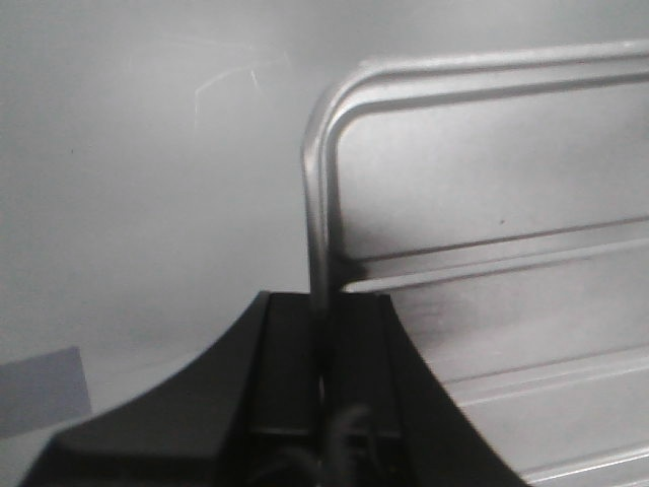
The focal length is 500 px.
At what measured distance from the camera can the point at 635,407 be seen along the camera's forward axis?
0.195m

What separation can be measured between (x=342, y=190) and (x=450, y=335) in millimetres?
61

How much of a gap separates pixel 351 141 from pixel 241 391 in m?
0.081

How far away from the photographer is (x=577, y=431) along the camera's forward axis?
0.638ft

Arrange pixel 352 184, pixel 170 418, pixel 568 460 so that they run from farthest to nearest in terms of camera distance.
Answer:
pixel 568 460, pixel 352 184, pixel 170 418

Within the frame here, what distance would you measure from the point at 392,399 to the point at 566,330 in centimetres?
11.7

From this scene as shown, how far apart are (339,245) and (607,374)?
0.385 feet

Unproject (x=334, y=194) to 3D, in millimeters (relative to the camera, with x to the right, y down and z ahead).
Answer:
(6, -7, 138)

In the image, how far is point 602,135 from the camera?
0.153 meters

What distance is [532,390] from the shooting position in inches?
6.94

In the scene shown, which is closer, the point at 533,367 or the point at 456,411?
the point at 456,411

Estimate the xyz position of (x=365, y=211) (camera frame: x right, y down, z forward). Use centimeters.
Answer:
(1.5, -0.3, 14.0)

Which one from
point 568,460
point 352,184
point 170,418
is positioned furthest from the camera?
point 568,460

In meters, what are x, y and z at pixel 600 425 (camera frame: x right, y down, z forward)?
(0.111, 0.079, 0.195)

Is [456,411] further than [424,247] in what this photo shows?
No

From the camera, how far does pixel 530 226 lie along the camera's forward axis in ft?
0.510

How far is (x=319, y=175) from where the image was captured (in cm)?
12.3

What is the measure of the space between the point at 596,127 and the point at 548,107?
0.018 meters

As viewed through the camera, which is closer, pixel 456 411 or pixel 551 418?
pixel 456 411

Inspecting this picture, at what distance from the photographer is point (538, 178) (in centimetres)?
15.2

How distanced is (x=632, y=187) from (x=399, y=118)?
8.2cm

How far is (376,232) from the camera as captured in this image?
5.62 inches

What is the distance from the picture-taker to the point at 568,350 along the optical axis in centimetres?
17.2
